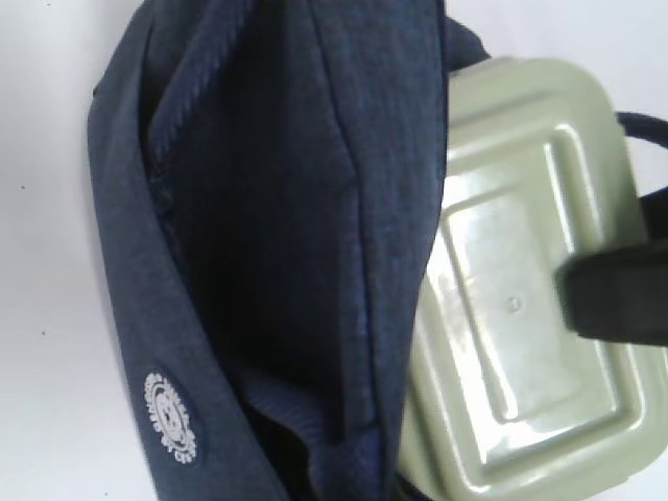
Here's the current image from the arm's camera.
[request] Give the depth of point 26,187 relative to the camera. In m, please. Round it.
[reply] about 0.25 meters
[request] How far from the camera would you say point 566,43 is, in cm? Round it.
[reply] about 37 centimeters
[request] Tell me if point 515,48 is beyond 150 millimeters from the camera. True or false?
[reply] true
